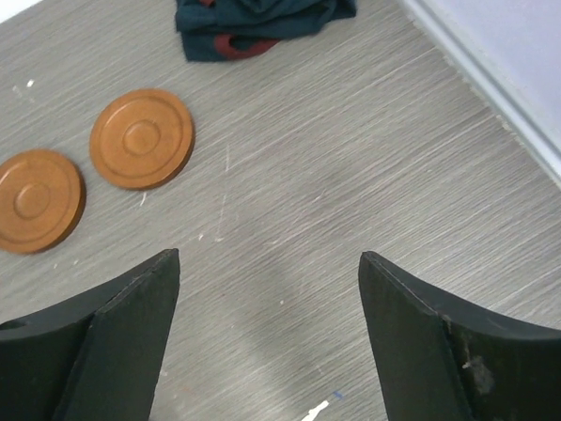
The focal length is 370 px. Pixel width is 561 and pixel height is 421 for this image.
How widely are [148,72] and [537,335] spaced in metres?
0.423

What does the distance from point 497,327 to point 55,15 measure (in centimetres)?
54.8

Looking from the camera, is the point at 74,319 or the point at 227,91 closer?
the point at 74,319

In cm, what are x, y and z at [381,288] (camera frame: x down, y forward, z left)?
(2.5, 11.9, -3.3)

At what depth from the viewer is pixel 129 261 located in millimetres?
344

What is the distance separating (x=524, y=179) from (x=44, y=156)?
0.460 meters

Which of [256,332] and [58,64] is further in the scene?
[58,64]

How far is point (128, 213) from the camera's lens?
1.172 feet

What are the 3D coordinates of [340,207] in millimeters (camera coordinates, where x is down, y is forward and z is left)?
(-3, 336, -54)

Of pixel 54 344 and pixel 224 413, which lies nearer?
pixel 54 344

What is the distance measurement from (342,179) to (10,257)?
0.335m

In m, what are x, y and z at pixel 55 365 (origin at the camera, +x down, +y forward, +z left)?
(0.028, 0.065, 0.040)

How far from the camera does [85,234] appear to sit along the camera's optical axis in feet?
1.170

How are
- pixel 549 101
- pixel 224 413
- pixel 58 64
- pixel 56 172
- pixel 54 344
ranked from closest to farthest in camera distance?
pixel 54 344, pixel 224 413, pixel 549 101, pixel 56 172, pixel 58 64

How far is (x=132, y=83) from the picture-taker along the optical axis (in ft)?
1.309

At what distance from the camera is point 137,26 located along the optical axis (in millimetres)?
420

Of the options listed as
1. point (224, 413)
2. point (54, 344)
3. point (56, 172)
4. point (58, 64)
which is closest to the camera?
point (54, 344)

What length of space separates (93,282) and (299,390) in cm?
21.2

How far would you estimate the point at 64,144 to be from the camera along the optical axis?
15.26 inches

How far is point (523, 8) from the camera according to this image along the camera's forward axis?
32.1 cm

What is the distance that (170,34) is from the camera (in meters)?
0.411

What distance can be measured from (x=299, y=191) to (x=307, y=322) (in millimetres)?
118

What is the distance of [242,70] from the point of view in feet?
1.269
